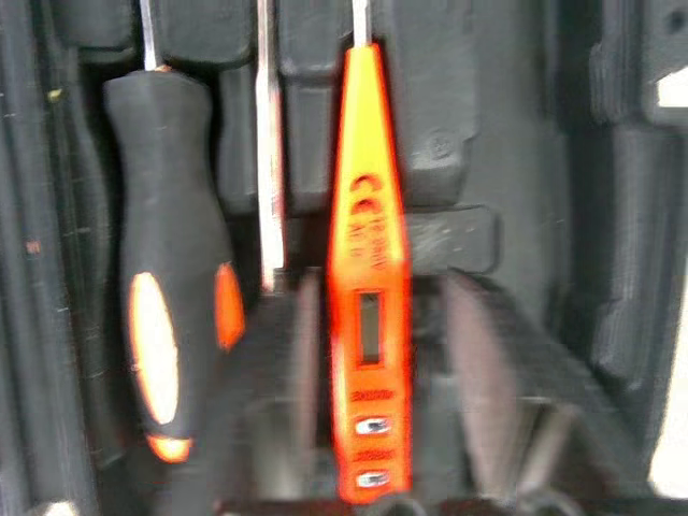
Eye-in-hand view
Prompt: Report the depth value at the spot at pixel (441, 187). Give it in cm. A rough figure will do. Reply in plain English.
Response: Close to 10 cm.

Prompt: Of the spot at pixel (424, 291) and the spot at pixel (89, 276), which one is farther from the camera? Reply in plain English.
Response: The farther one is the spot at pixel (424, 291).

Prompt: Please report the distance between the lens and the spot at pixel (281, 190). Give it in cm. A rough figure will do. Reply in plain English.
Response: About 9 cm from the camera.

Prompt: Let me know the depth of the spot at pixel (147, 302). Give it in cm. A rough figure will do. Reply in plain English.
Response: 8 cm or so.

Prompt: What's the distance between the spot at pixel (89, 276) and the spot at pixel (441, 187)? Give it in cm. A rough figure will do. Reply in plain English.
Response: Around 8 cm, point to point.

